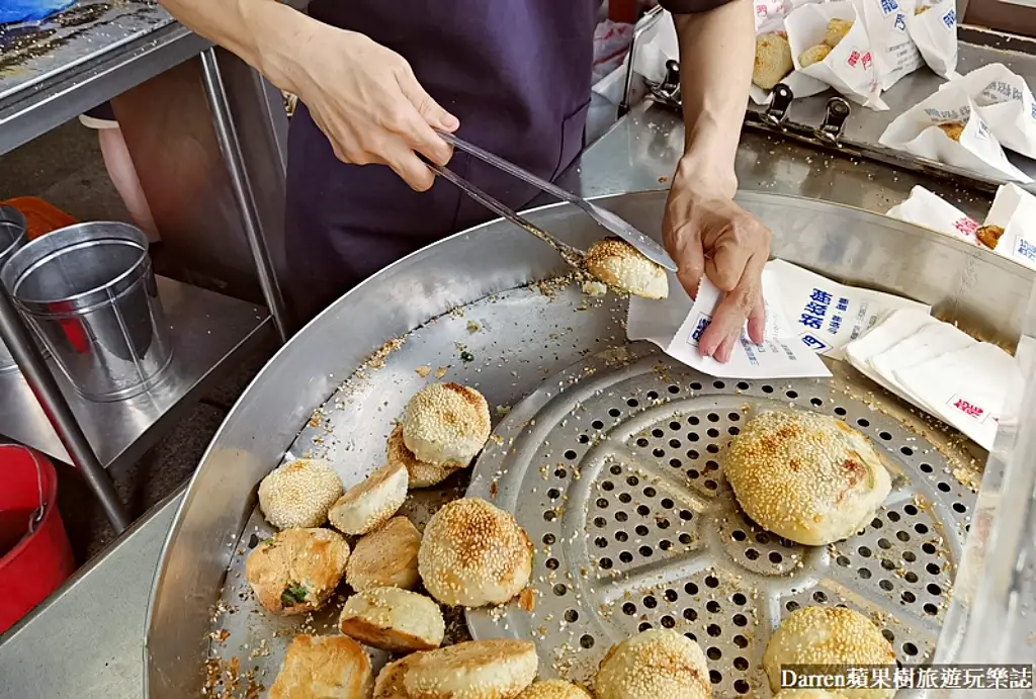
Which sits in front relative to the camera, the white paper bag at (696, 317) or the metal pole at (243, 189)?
The white paper bag

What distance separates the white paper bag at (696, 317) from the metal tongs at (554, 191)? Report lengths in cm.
14.7 cm

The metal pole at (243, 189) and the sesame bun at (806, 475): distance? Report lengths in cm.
82.3 cm

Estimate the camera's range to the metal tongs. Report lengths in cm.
77.9 cm

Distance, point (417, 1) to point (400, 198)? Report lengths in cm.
18.2 cm

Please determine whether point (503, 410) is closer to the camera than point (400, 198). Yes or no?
Yes

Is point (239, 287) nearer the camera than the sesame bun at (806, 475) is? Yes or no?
No

